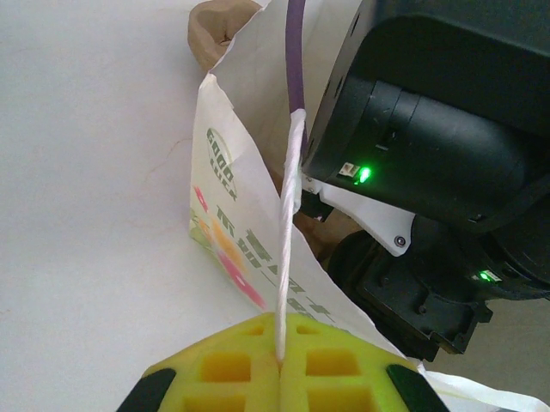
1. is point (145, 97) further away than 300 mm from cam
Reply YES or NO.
YES
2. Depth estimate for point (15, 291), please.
318 mm
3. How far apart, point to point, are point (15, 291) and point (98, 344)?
93 mm
